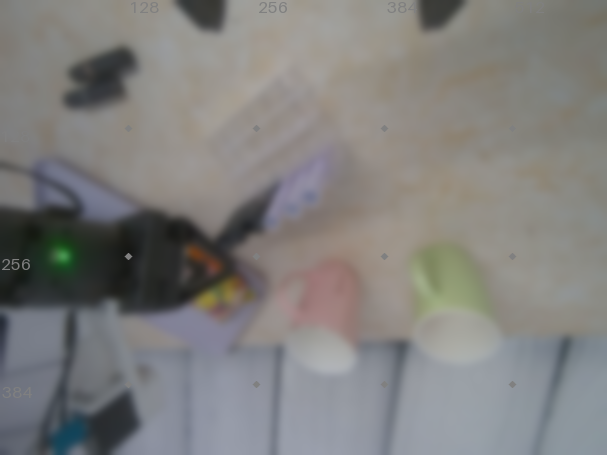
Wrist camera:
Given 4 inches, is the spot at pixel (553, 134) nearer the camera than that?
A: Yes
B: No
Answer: B
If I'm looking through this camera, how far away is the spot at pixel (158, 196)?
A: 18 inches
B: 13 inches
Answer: A
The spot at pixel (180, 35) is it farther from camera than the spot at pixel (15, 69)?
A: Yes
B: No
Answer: B
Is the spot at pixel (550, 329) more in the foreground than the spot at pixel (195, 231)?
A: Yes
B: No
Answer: B
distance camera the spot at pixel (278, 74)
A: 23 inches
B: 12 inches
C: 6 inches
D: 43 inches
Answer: B
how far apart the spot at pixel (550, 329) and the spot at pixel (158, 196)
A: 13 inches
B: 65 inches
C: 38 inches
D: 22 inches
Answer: D
